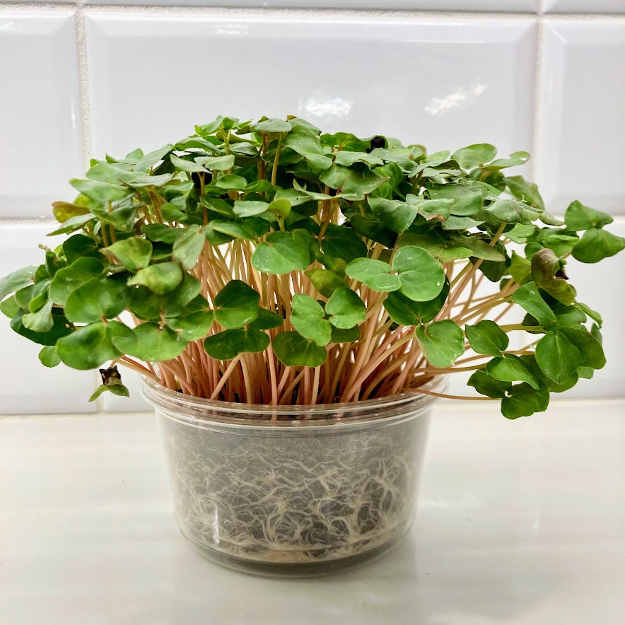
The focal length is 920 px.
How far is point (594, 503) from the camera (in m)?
0.476
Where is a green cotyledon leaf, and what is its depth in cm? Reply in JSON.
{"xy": [283, 252], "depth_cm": 32.0}
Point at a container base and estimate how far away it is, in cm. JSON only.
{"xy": [295, 568], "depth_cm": 39.0}
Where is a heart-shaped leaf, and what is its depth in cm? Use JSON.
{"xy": [150, 342], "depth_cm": 31.9}
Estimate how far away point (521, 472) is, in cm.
52.3
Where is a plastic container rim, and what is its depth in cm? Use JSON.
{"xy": [289, 413], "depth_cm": 36.2}
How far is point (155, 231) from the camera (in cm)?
33.3
